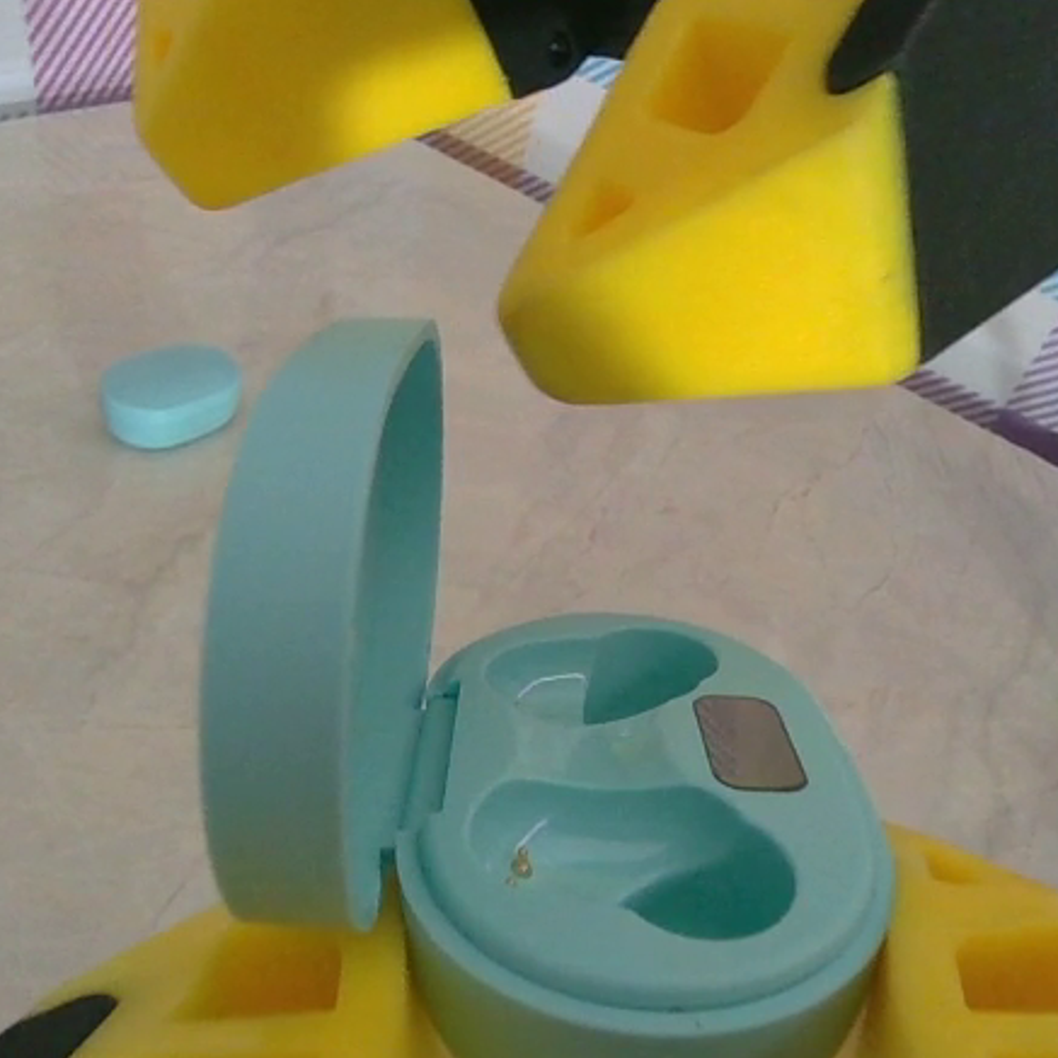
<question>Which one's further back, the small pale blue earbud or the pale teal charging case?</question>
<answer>the small pale blue earbud</answer>
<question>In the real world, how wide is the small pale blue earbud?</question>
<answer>approximately 5.6 centimetres</answer>
